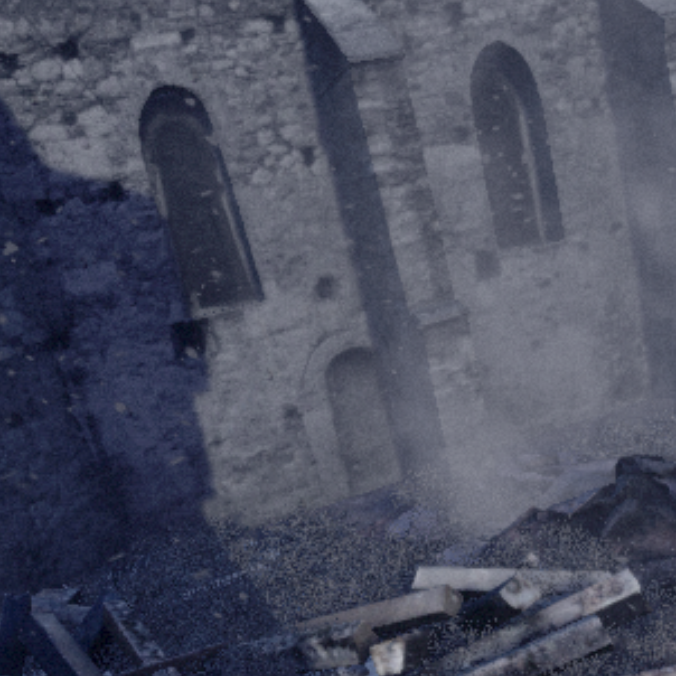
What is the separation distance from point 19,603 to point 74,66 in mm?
5814

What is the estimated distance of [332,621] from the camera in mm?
5250

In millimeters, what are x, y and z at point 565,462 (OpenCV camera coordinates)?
(2788, 1565, 8564)

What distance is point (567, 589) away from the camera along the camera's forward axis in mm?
4955

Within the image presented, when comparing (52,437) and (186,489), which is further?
(186,489)

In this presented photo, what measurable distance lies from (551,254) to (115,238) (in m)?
5.89

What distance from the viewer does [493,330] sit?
1014 cm

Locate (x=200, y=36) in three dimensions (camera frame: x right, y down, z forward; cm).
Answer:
(-157, -337, 896)

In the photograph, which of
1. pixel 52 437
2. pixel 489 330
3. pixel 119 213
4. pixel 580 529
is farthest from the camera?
pixel 489 330

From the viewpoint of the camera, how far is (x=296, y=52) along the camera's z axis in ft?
30.5

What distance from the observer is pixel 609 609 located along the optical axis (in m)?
4.33

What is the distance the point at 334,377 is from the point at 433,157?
3.15 metres

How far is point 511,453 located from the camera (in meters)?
9.81

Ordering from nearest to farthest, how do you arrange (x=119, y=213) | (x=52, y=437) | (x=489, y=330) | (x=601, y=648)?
(x=601, y=648) → (x=52, y=437) → (x=119, y=213) → (x=489, y=330)

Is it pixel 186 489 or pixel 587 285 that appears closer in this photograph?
pixel 186 489

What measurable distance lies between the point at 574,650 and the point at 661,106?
8.12 meters

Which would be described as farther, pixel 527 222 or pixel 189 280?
pixel 527 222

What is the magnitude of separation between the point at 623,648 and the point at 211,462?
231 inches

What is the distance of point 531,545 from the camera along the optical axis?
5620 mm

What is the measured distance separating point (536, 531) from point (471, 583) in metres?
1.19

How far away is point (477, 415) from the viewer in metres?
8.44

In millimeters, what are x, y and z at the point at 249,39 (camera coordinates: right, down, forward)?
(-1025, -3413, 9135)

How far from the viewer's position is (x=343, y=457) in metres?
9.48
